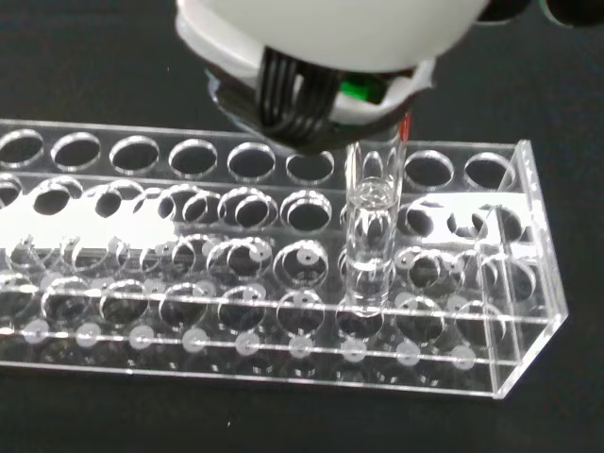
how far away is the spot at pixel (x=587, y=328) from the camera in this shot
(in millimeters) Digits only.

278

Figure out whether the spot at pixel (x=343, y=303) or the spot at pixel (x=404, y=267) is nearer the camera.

spot at pixel (x=343, y=303)

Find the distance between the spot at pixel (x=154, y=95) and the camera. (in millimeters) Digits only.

366

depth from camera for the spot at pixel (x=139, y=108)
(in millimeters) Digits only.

359

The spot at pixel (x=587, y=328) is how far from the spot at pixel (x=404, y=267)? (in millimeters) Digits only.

95

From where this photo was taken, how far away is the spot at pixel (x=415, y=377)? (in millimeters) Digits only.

259

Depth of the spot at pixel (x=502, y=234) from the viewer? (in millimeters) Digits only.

250

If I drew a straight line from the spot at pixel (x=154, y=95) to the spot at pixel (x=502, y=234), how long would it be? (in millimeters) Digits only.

231

